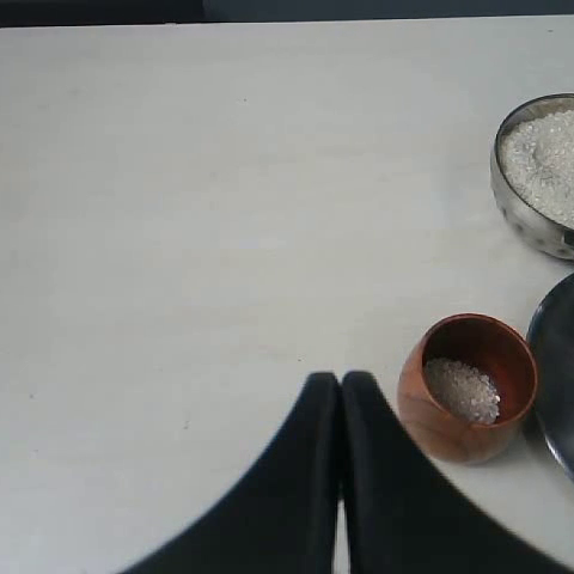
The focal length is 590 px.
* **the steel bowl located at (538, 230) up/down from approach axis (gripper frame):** Down 52 millimetres
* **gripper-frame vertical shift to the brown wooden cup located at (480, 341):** Down 99 millimetres
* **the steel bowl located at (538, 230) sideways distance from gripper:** Right 141 millimetres
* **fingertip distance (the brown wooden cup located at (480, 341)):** 253 millimetres
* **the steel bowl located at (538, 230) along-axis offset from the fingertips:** 290 millimetres
